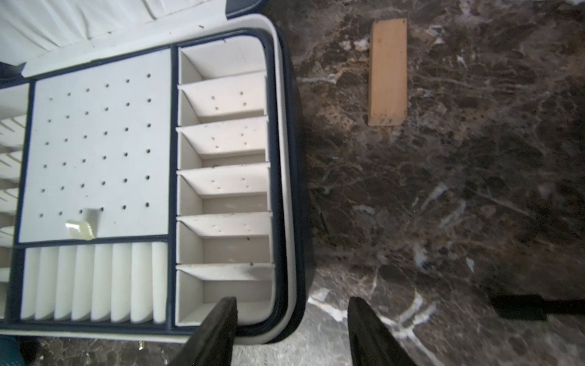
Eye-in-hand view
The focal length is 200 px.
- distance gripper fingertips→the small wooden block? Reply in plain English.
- The gap is 0.16 m.
